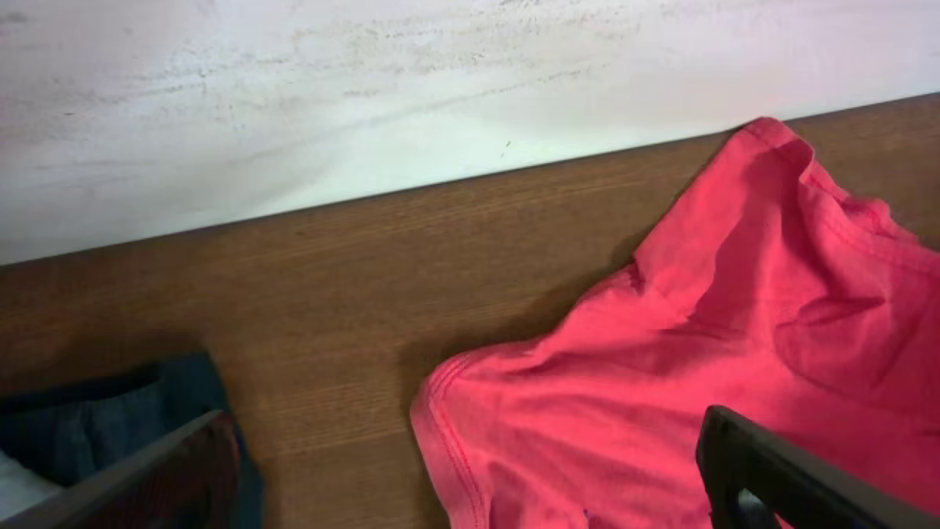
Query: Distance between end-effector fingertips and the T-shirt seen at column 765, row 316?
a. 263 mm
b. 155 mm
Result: a. 263 mm
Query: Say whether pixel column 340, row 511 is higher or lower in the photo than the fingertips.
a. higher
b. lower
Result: b. lower
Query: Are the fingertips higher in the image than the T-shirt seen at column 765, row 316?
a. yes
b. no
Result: b. no
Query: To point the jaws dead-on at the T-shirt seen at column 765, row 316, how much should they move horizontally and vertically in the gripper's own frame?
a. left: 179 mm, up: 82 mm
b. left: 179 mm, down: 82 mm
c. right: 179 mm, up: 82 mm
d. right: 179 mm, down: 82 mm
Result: d. right: 179 mm, down: 82 mm
